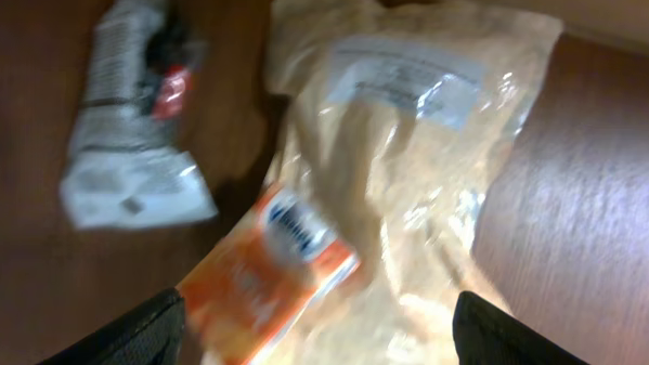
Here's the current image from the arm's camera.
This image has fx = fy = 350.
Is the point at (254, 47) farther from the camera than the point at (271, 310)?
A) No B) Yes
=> B
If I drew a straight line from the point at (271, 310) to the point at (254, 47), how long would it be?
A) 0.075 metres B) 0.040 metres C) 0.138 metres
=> C
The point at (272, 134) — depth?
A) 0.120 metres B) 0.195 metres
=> B
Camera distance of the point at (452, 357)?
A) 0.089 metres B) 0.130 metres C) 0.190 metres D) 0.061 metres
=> C
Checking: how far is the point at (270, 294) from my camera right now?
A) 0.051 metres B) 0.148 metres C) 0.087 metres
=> B
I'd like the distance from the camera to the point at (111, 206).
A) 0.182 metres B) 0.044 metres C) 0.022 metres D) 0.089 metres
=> A
